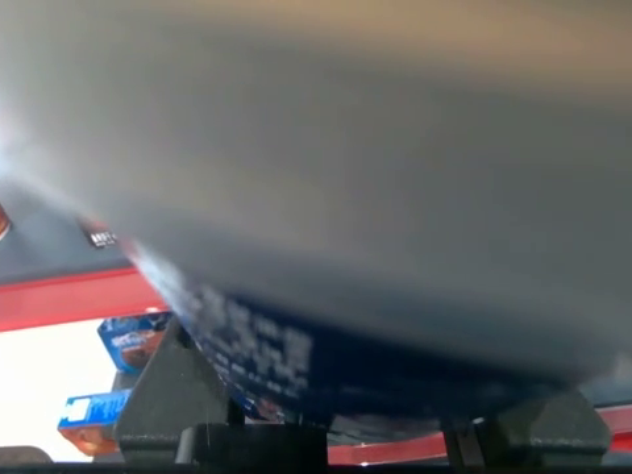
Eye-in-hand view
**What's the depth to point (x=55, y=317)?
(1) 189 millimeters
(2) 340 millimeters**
2

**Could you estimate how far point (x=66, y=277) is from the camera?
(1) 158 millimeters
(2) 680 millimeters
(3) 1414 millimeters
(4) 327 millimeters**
4

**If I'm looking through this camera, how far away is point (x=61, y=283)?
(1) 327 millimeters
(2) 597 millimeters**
1

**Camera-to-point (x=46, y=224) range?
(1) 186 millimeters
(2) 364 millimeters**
2

